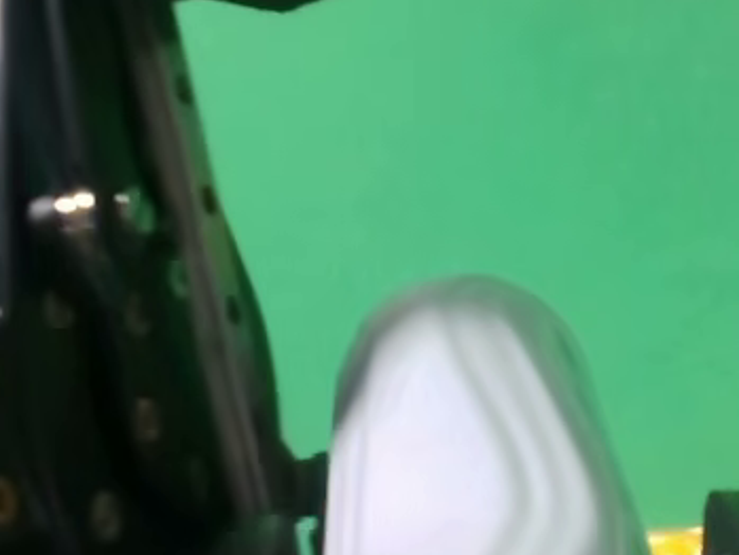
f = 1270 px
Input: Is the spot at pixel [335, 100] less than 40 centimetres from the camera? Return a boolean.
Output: False
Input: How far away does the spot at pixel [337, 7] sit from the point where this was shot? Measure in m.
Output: Approx. 0.543 metres
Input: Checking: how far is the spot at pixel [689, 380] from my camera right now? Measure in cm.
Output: Approx. 35.8 centimetres
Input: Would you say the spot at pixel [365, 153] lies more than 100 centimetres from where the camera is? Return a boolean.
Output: False
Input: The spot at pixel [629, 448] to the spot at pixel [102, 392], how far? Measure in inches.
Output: Approx. 9.7 inches
